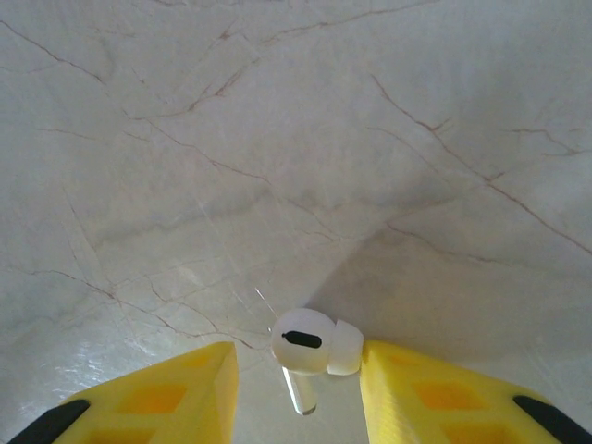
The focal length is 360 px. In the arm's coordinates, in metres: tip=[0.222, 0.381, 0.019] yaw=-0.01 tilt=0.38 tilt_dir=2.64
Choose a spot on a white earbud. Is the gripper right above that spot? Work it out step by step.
White earbud: at (311, 344)
Where the gripper would land: (297, 360)
Gap right in the picture ≈ 0.005 m
Gap up in the picture ≈ 0.010 m
Picture right, in the arm's axes = (cos(yaw), sin(yaw)) = (cos(-0.01), sin(-0.01)) = (1.000, -0.010)
Picture up, in the arm's axes = (-sin(yaw), cos(yaw)) = (0.010, 1.000)
Move = gap right × picture right + gap up × picture up = 0.005 × (1.000, -0.010) + 0.010 × (0.010, 1.000) = (0.005, 0.010) m
Goal = tip + move = (0.222, 0.381) + (0.005, 0.010) = (0.227, 0.391) m
Distance to move = √(0.005² + 0.010²) = 0.011 m
Lined up (within 0.02 m)? 0.011 < 0.02, so yes
